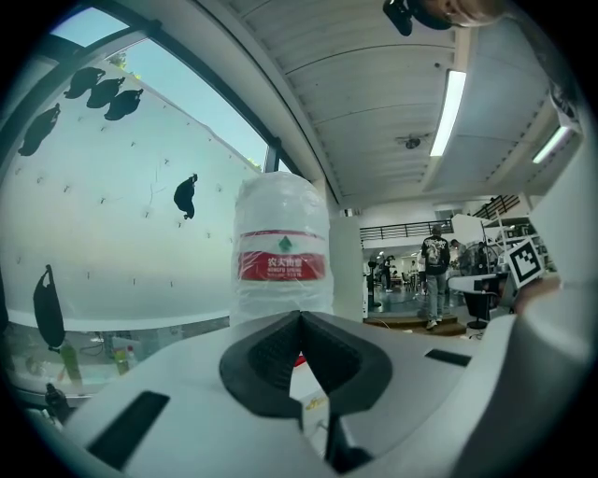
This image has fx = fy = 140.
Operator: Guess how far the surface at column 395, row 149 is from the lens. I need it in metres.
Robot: 1.71 metres
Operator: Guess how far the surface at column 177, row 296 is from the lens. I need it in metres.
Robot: 0.57 metres
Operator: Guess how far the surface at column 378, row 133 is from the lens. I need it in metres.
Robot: 1.50 metres
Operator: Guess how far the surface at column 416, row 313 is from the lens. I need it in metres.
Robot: 2.16 metres
